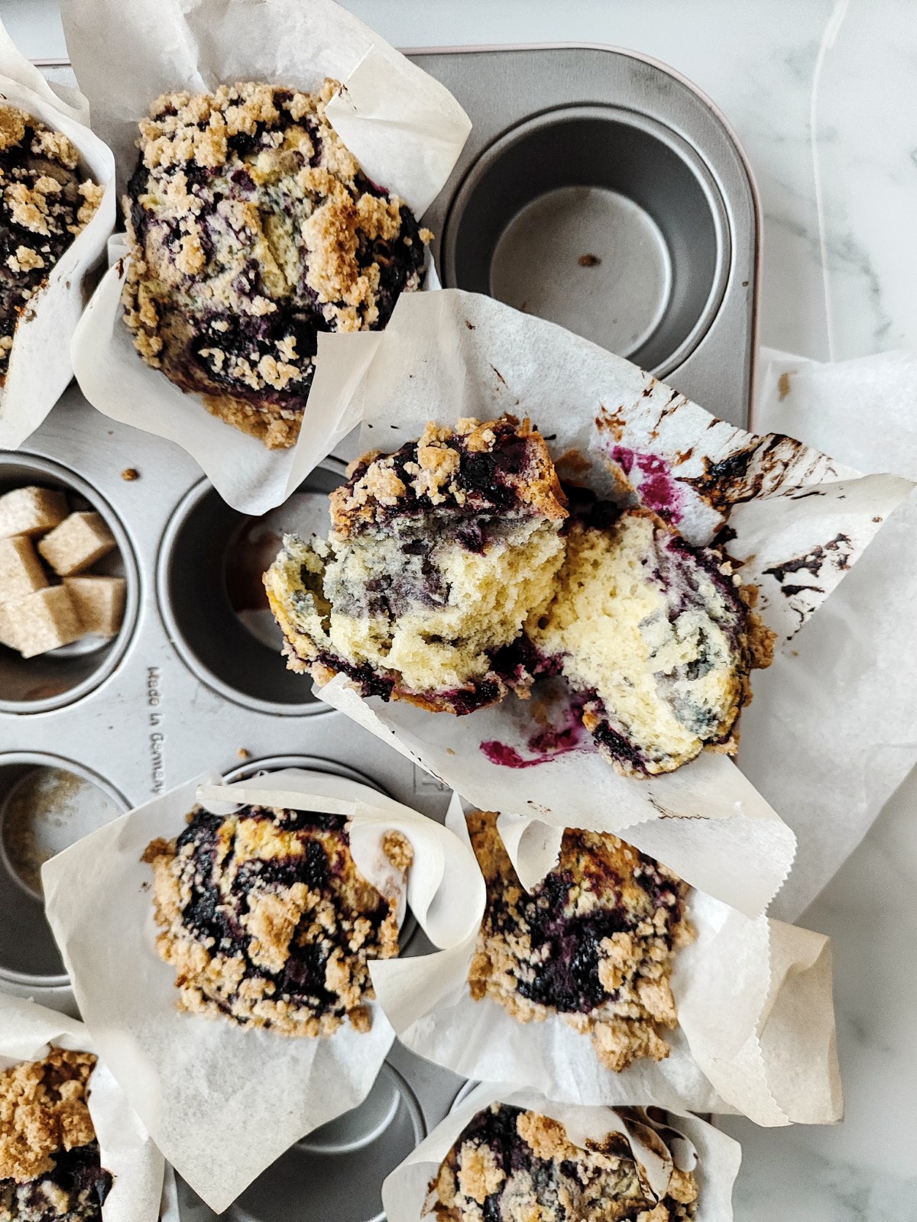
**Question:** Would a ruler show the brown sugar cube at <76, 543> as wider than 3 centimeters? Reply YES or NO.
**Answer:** NO

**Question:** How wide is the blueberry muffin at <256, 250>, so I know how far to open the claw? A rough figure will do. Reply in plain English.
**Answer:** Maybe 8 centimeters.

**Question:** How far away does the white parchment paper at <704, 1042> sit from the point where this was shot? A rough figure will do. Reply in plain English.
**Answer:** 24 centimeters or so.

